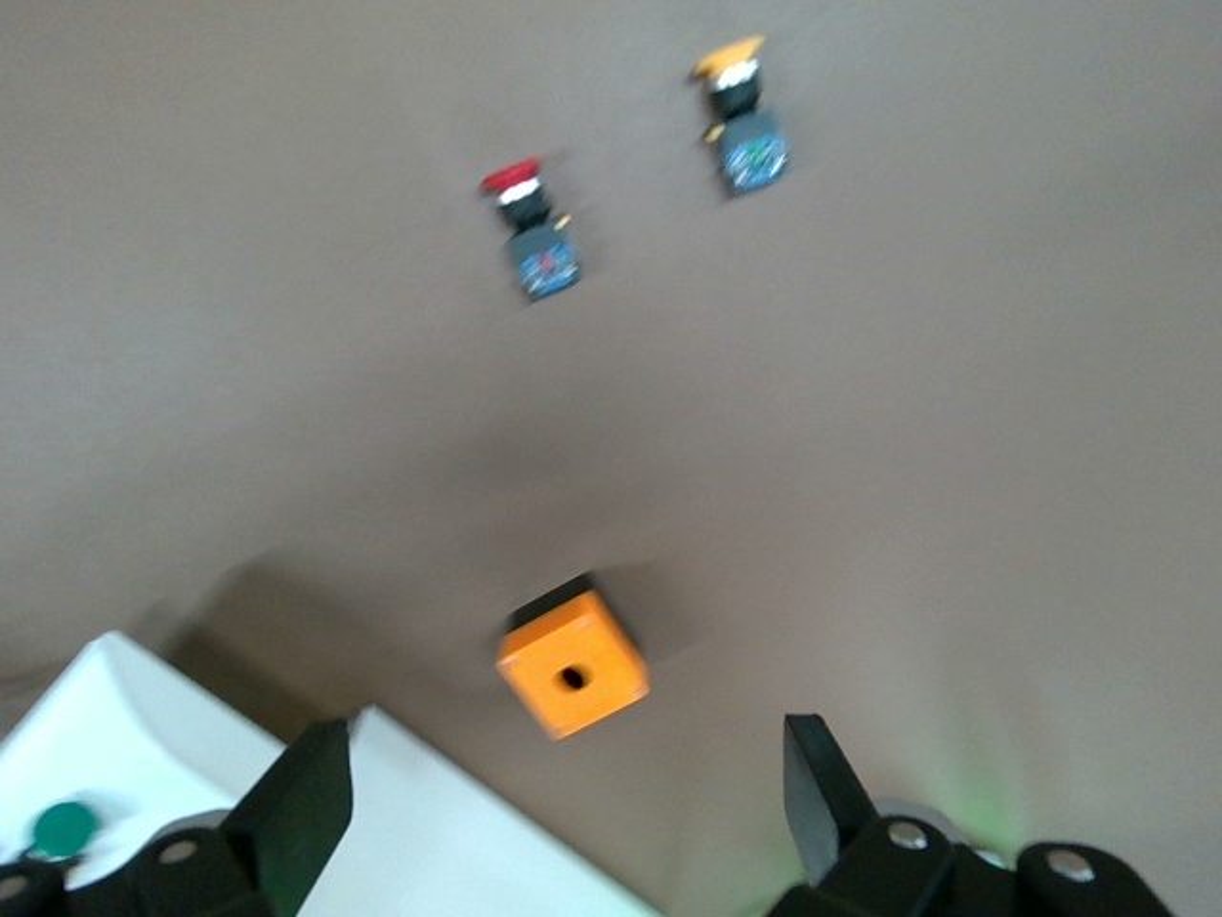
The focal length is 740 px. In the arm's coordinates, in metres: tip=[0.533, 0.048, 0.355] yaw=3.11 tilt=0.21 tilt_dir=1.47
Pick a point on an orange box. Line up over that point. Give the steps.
Orange box: at (569, 660)
Going straight down, the gripper lands at: (601, 382)
Gap right in the image ≈ -0.022 m
Gap up in the image ≈ -0.182 m
Image right, in the arm's axes = (cos(yaw), sin(yaw)) = (cos(3.11), sin(3.11)) = (-1.000, 0.032)
Image up, in the arm's axes = (-sin(yaw), cos(yaw)) = (-0.032, -1.000)
Move = gap right * image right + gap up * image up = -0.022 * (-1.000, 0.032) + (-0.182) * (-0.032, -1.000) = (0.028, 0.181) m
Target = tip + move = (0.533, 0.048) + (0.028, 0.181) = (0.561, 0.229) m
Distance to move = sqrt(0.028^2 + 0.181^2) = 0.183 m
Already lined up (within 0.02 m)? 0.183 >= 0.02, so no
